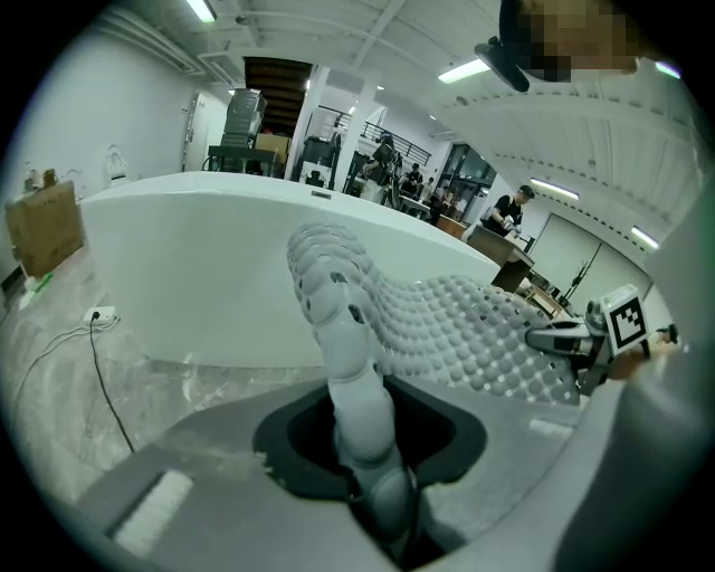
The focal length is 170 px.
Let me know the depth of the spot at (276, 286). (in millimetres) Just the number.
357
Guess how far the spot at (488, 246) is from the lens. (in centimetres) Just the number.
130.5
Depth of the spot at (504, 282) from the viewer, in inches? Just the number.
65.4
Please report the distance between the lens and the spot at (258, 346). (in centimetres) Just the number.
45.7
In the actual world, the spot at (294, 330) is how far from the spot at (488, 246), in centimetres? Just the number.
168.7
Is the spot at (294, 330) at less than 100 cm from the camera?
Yes.
